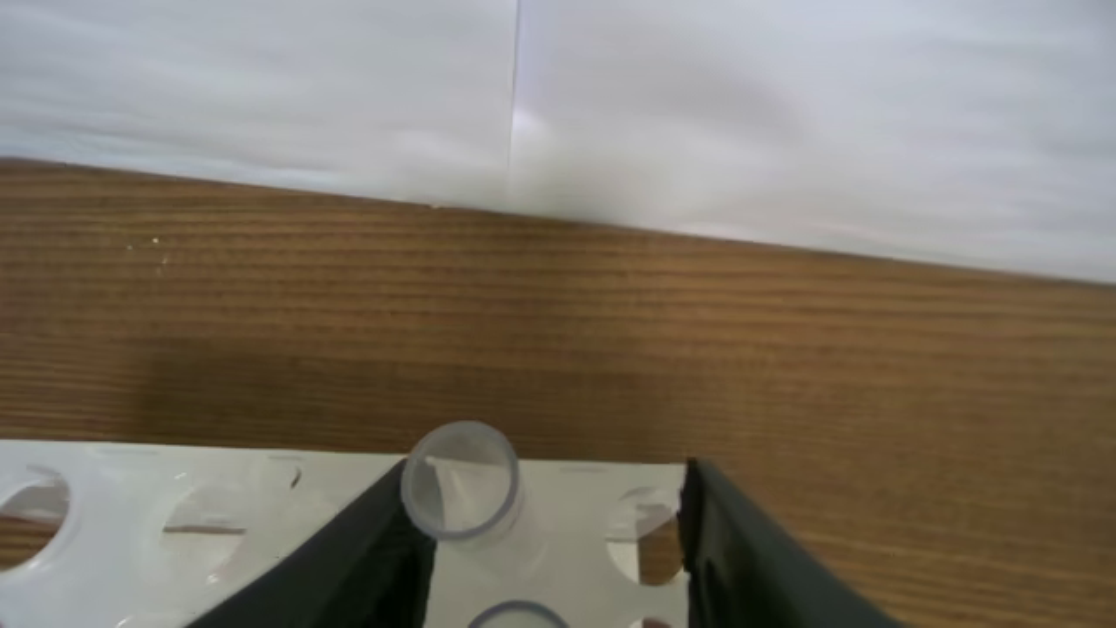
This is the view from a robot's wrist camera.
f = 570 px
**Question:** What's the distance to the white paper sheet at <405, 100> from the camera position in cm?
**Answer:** Approximately 22.1 cm.

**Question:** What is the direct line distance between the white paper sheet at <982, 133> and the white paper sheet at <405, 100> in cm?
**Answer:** Approximately 22.4 cm.

